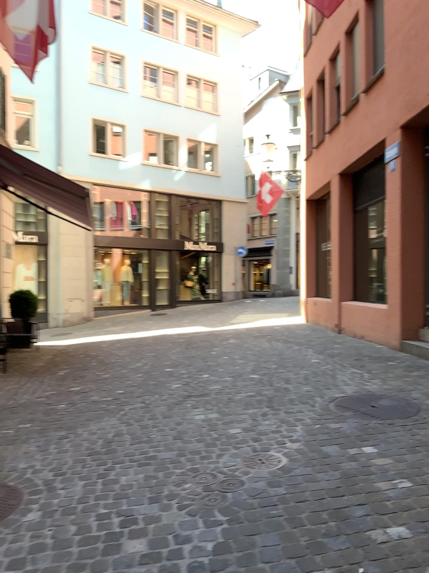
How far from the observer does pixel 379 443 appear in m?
3.16

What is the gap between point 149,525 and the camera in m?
2.30

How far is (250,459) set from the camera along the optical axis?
119 inches

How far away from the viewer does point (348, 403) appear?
162 inches

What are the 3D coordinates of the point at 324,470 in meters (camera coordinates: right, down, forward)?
(0.64, 1.08, 2.80)

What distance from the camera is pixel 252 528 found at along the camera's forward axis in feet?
7.29

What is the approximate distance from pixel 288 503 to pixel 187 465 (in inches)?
30.5

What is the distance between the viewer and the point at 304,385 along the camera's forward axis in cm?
478

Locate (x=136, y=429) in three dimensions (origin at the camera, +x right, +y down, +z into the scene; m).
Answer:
(-0.61, 1.12, 3.71)

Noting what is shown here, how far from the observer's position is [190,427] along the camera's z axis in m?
3.70

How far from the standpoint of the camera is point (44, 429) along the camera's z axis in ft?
12.7

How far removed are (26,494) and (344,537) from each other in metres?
1.74

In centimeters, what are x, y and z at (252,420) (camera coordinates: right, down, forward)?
(29, 107, 378)

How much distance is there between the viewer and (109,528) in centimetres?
230
